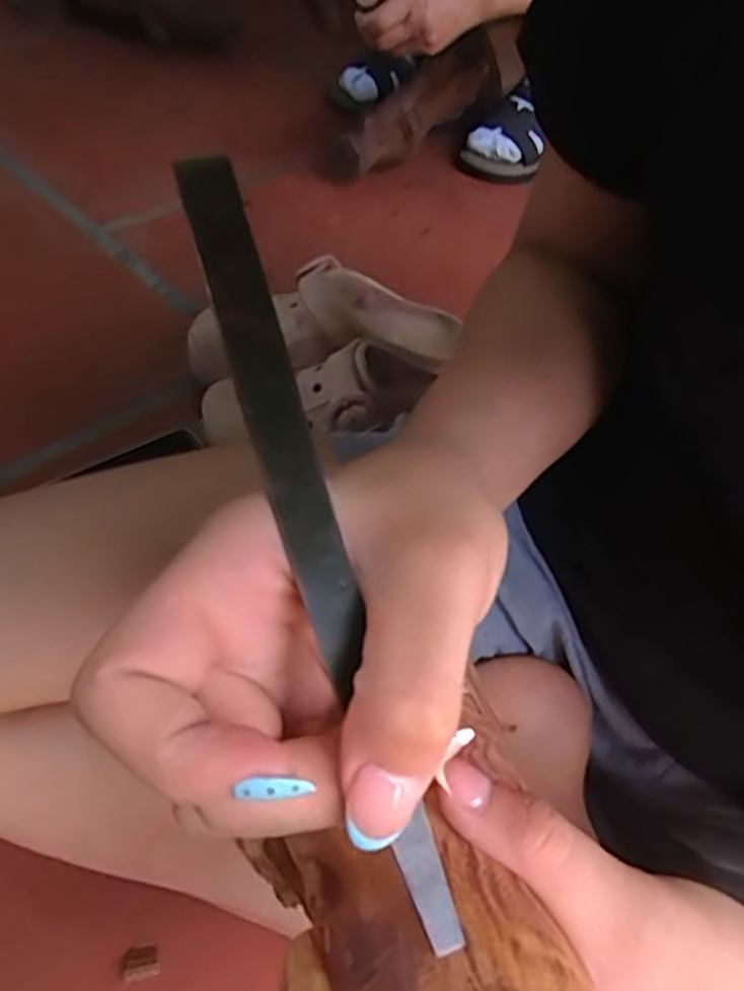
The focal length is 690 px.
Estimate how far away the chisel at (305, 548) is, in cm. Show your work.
Edges: (196, 156), (439, 955)
Actual span ≈ 19.2 cm
Span in pixels = √((439 - 196)² + (955 - 156)²) = 835 px
Depth = focal length × actual span / span in pixels = 690 × 19.2 / 835 = 15.9 cm
